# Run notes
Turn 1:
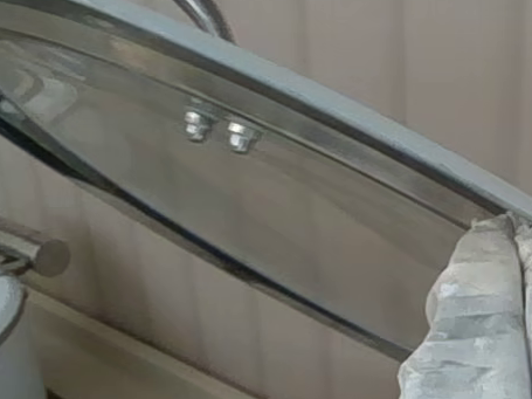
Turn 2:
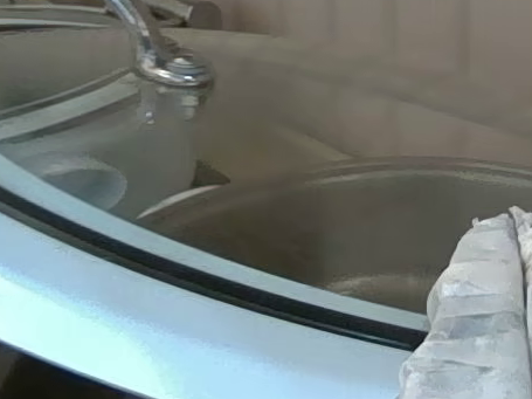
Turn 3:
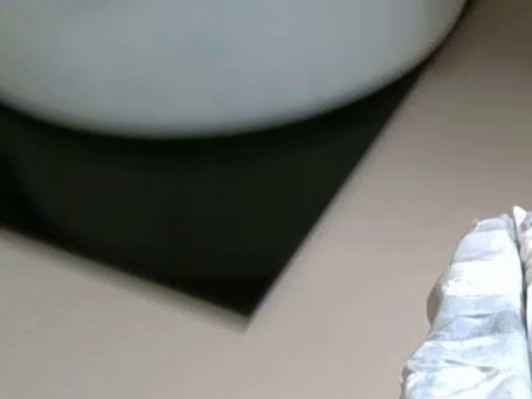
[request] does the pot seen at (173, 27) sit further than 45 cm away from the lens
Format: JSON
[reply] {"value": false}
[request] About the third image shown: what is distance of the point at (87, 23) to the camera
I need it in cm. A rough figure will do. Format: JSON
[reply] {"value_cm": 37}
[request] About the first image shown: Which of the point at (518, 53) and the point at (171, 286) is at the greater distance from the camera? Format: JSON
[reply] {"value": "point at (171, 286)"}
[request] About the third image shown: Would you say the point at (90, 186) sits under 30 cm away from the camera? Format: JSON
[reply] {"value": false}
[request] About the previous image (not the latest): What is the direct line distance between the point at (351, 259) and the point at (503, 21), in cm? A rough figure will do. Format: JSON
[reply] {"value_cm": 18}
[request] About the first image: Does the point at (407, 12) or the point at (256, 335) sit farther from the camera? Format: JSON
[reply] {"value": "point at (256, 335)"}
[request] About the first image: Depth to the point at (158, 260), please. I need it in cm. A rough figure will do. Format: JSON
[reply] {"value_cm": 67}
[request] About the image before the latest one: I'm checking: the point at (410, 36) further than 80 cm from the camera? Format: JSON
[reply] {"value": false}
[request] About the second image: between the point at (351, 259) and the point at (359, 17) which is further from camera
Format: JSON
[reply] {"value": "point at (359, 17)"}
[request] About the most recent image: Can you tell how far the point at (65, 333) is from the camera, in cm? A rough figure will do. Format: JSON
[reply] {"value_cm": 36}
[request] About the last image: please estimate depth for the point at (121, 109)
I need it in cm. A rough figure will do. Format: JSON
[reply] {"value_cm": 40}
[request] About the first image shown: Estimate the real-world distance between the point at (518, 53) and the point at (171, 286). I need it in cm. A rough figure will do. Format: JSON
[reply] {"value_cm": 40}
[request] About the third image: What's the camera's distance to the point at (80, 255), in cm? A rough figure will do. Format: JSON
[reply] {"value_cm": 38}
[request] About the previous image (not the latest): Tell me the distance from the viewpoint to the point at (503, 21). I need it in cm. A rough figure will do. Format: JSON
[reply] {"value_cm": 46}
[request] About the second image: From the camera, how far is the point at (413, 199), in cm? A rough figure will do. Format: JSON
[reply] {"value_cm": 41}
